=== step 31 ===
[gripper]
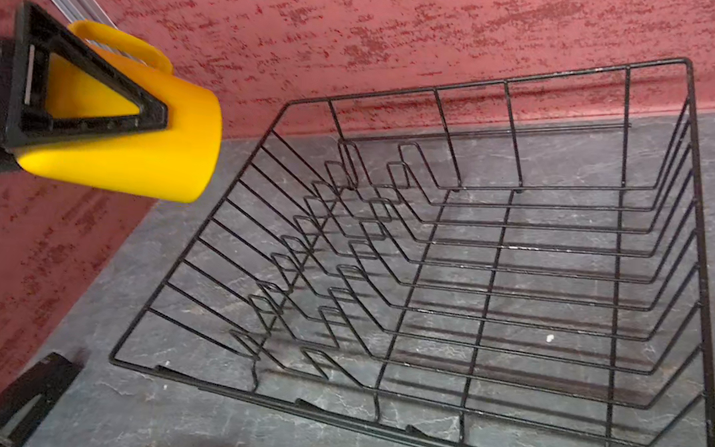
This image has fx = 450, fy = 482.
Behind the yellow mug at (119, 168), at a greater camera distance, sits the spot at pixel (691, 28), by 0.096m.
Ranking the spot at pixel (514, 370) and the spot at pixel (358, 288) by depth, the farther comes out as the spot at pixel (358, 288).
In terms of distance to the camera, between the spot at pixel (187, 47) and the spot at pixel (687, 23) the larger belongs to the spot at pixel (187, 47).
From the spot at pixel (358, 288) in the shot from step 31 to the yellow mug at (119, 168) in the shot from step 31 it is 0.257m.
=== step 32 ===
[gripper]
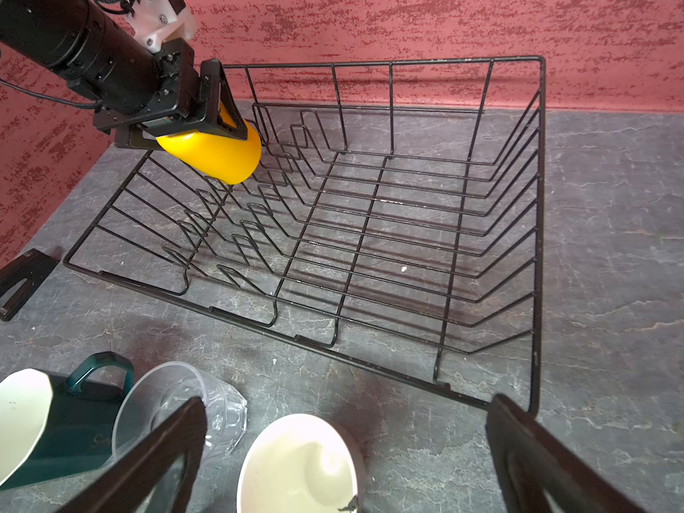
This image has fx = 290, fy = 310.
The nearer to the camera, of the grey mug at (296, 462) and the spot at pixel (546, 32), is the grey mug at (296, 462).
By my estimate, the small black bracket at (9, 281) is 0.431m from the camera.
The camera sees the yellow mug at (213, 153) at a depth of 0.327m.
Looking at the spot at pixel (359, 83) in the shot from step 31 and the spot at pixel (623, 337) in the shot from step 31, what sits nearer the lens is the spot at pixel (623, 337) in the shot from step 31.
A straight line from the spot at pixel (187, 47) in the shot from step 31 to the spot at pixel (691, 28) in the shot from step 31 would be 0.694m long.
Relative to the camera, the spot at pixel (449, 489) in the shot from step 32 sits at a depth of 0.252m.
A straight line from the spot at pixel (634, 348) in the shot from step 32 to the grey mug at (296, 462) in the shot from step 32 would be 0.330m long.
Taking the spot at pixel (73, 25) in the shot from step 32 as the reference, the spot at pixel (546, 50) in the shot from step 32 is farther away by 0.193m.
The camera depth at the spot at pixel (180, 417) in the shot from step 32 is 0.078m.
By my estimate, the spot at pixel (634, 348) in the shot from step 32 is 0.271m from the camera.
